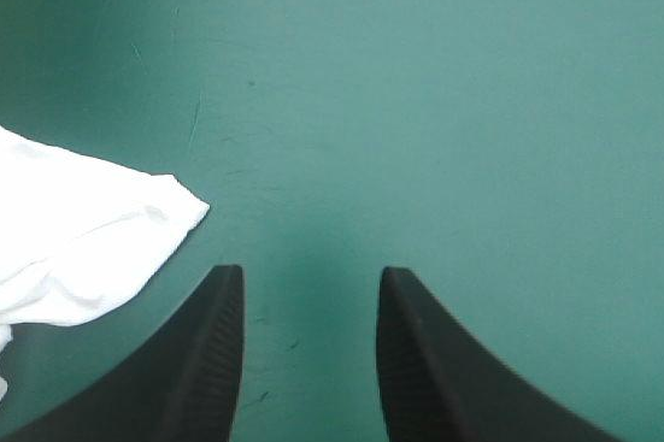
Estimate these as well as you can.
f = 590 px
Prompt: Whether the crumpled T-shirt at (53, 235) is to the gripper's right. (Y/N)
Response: N

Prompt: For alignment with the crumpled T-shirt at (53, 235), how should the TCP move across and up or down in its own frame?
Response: left 14.7 cm, down 9.5 cm

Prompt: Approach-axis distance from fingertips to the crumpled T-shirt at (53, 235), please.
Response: 20.5 cm

